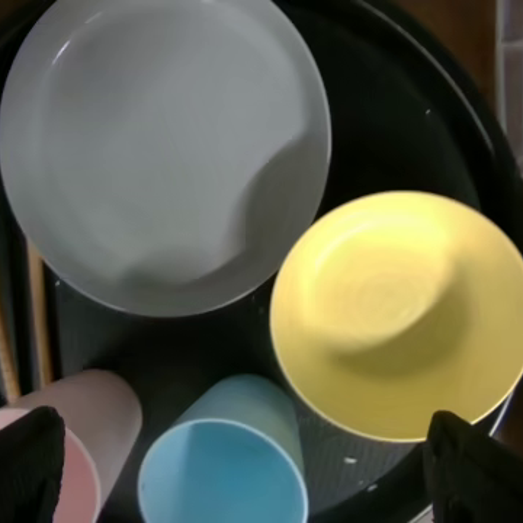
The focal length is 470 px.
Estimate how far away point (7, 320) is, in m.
0.303
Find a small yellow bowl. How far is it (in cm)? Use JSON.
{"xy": [406, 295], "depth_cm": 26.1}
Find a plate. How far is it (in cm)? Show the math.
Location: (163, 138)
Edges: (0, 158), (329, 158)
Span in the image = 329 − 0 = 329 px
Real span ≈ 18.5 cm
Distance from the camera = focal length × real span / span in the image = 470 × 18.5 / 329 = 26.4 cm
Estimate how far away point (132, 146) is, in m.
0.275
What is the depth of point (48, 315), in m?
0.301
